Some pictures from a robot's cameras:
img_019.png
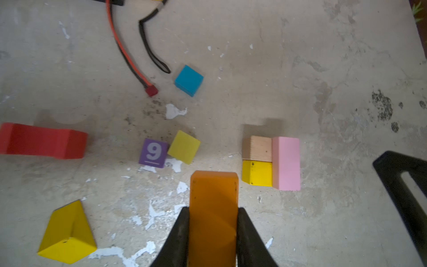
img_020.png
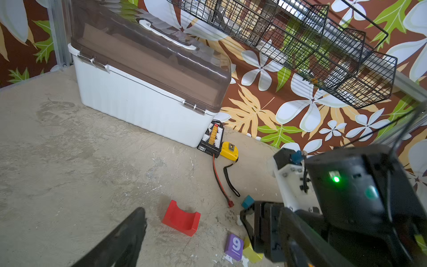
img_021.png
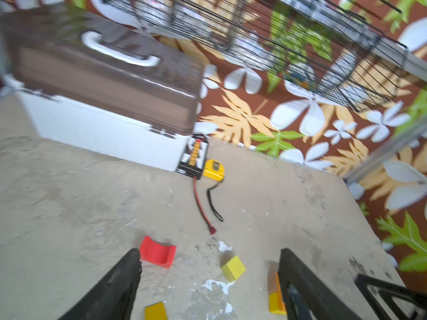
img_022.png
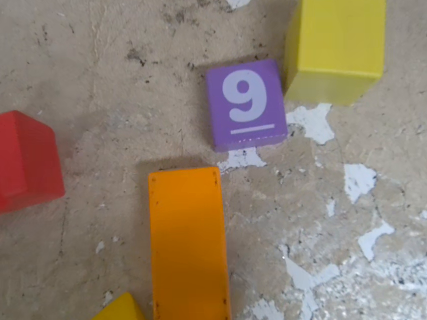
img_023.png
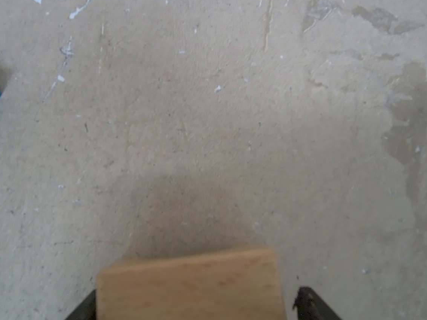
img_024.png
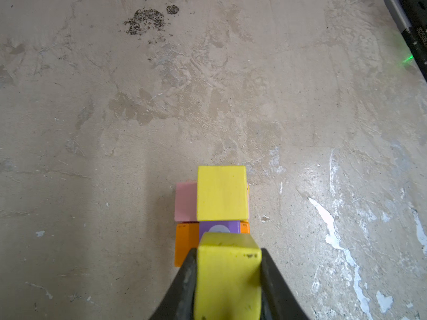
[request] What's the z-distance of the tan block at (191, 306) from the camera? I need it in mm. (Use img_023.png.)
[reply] 78 millimetres.
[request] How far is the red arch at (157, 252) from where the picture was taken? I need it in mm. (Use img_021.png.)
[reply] 326 millimetres.
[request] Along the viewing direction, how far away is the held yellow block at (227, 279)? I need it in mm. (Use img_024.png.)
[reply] 80 millimetres.
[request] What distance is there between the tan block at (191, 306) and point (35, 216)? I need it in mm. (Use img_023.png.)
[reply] 79 millimetres.
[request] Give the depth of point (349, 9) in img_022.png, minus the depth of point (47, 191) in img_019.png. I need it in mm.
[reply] -50 millimetres.
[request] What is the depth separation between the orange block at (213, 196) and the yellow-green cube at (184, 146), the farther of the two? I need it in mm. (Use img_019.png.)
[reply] 90 millimetres.
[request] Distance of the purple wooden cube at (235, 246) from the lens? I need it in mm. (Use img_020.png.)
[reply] 278 millimetres.
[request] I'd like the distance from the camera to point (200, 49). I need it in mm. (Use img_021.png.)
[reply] 459 millimetres.
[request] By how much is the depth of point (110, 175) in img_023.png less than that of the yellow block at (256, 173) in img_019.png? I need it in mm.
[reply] 75 millimetres.
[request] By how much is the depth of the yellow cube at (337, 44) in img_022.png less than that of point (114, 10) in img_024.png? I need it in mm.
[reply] 154 millimetres.
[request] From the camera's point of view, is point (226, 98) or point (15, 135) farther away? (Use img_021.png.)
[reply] Point (226, 98).
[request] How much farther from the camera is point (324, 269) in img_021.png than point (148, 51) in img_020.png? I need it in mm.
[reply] 158 millimetres.
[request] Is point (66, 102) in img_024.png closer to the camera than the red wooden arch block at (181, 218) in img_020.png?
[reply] Yes.
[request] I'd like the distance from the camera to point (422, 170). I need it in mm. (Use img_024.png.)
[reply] 188 millimetres.
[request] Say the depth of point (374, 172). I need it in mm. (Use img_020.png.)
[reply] 119 millimetres.
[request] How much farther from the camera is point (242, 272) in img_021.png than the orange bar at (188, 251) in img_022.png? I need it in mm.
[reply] 218 millimetres.
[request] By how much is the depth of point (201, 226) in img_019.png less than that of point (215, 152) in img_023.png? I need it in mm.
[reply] 38 millimetres.
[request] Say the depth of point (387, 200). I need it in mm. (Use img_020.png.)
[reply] 114 millimetres.
